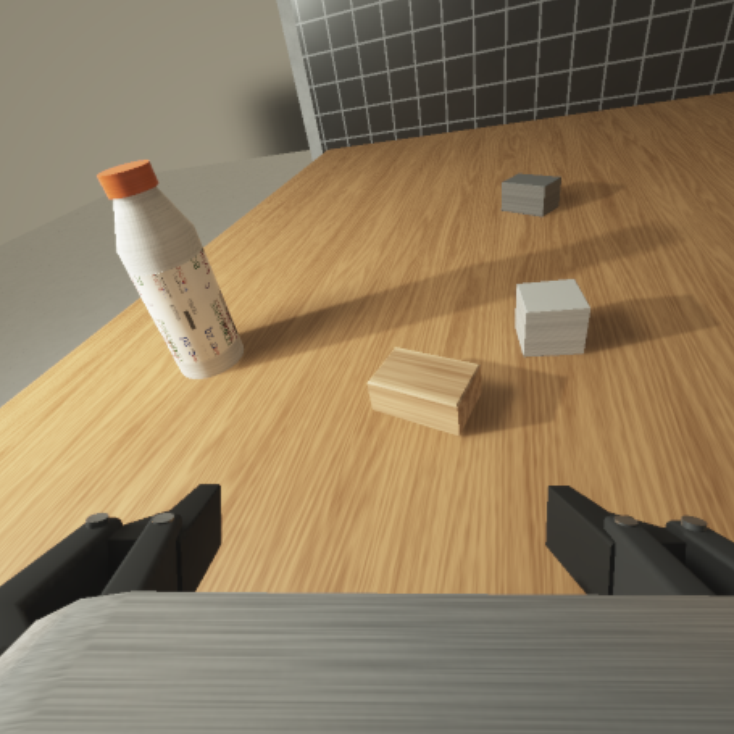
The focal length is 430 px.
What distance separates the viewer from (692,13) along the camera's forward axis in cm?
60.7

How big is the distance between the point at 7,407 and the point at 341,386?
0.26 metres

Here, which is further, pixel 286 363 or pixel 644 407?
pixel 286 363

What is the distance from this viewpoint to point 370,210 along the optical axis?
20.47 inches

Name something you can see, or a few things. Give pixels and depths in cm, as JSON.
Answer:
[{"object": "bottle", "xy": [171, 271], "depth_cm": 25.2}, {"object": "block", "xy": [426, 389], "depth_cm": 22.4}]

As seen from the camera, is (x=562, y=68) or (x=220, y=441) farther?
(x=562, y=68)

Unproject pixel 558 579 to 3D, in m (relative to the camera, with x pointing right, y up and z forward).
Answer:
(0.070, -0.078, 0.168)

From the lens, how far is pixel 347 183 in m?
0.63

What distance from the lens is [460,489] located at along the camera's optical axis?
0.20 metres

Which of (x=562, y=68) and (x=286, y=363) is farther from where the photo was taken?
(x=562, y=68)

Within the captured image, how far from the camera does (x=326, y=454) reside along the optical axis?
23.1 cm

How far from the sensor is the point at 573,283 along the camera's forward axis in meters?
0.26

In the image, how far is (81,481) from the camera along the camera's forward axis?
24.3 cm

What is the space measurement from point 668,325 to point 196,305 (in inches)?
11.54

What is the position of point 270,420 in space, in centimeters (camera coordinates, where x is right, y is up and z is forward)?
(-6.0, -3.2, 25.8)

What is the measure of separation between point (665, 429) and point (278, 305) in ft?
0.92

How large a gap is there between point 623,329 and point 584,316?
1.81 inches

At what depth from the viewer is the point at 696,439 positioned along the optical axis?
0.20 m
